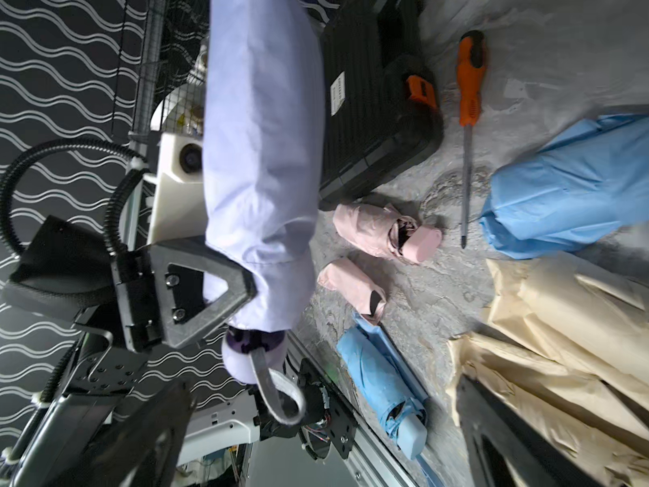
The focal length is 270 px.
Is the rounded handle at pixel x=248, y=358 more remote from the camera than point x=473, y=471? Yes.
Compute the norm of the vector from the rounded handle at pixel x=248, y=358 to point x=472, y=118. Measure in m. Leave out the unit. 0.359
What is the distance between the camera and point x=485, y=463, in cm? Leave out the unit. 7.6
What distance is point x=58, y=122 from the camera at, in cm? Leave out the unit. 50.4
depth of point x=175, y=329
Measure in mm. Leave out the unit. 171
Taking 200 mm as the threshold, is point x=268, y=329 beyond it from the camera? No.
